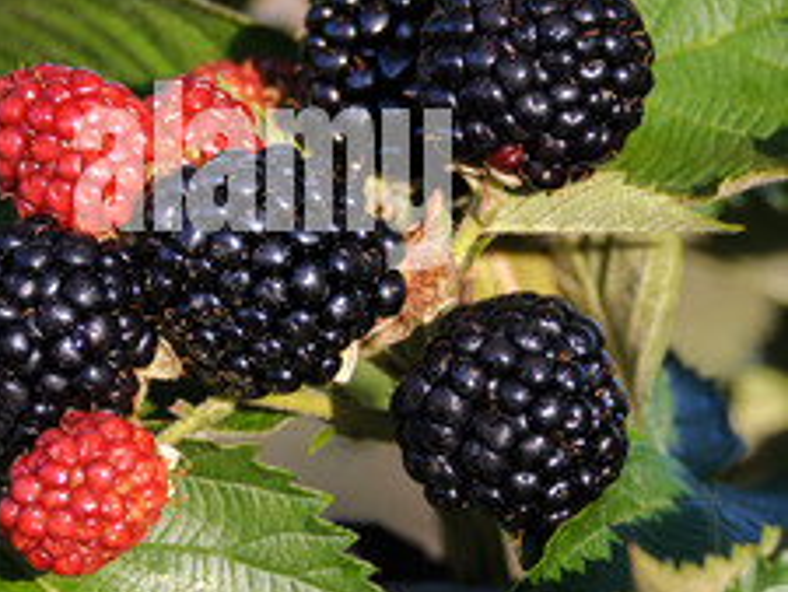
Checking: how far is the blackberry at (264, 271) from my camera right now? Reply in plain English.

From where the picture was taken, the blackberry at (264, 271) is about 9.0 inches away.

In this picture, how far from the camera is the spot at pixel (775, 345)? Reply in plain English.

The distance from the camera to the spot at pixel (775, 345) is 12.6 inches.

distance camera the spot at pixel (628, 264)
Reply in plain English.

The spot at pixel (628, 264) is at a depth of 10.2 inches.

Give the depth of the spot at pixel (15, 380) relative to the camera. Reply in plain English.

The camera depth at the spot at pixel (15, 380) is 9.2 inches.

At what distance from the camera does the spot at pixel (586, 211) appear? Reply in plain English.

The spot at pixel (586, 211) has a depth from the camera of 9.5 inches.

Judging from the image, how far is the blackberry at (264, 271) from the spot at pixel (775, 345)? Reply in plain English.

Taking depth into account, the blackberry at (264, 271) and the spot at pixel (775, 345) are 4.4 inches apart.

